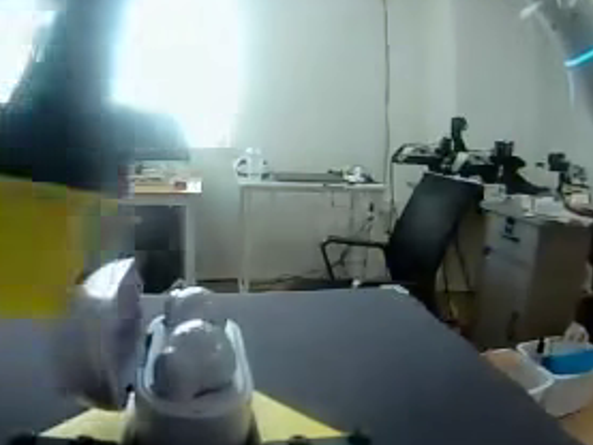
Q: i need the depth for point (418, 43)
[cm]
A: 287.8 cm.
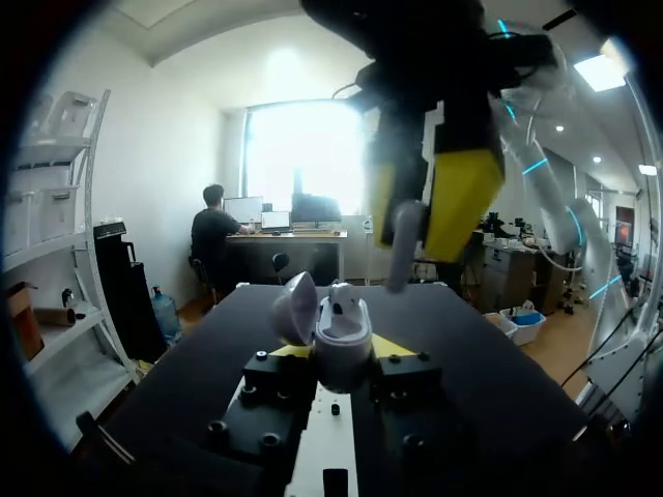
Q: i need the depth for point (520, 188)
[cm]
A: 244.4 cm.
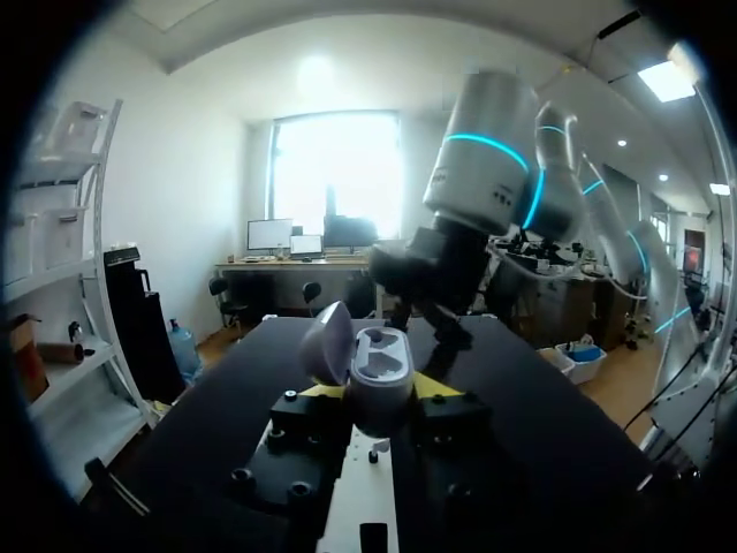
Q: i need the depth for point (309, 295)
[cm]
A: 178.0 cm.
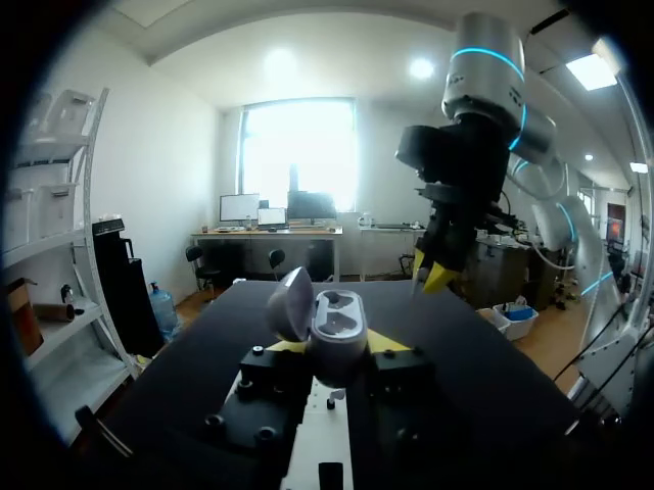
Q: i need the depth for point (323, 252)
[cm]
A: 243.4 cm.
